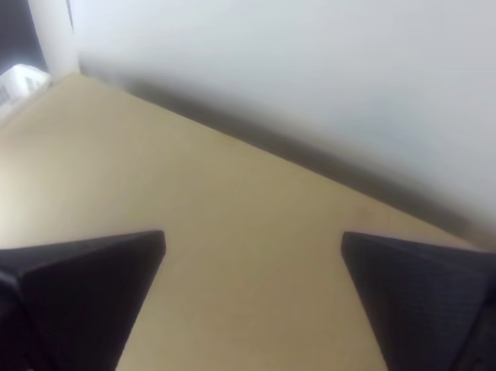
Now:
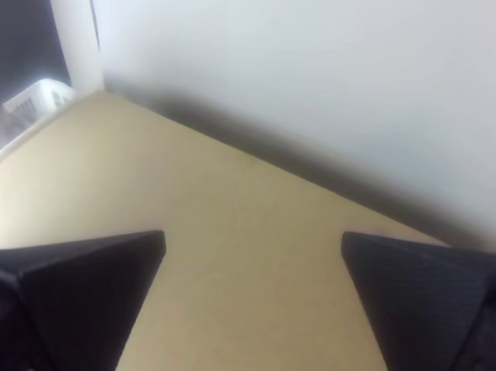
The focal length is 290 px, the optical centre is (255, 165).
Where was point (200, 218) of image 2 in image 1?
[179, 204]
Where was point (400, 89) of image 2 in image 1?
[385, 67]
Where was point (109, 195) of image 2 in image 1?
[85, 184]
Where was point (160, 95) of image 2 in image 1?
[137, 76]
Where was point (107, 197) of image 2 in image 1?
[83, 186]
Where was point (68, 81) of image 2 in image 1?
[43, 65]
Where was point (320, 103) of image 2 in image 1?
[301, 81]
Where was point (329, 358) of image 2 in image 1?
[318, 348]
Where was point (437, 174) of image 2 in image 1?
[423, 154]
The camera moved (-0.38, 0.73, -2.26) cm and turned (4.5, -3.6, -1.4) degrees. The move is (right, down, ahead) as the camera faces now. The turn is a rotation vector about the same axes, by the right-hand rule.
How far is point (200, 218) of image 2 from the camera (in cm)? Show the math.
In image 1: (179, 204)
Lens distortion: small
With the camera's turn undone = (179, 204) rotated by (-4.5, 3.6, 1.4) degrees = (196, 225)
Disparity in y = 225 − 218 = 7 px, too small to triangulate
Estimated depth ≈ 50.1 cm
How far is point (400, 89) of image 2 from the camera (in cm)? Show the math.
In image 1: (385, 67)
Lens distortion: too large to triangulate
Estimated depth ≈ 54.4 cm
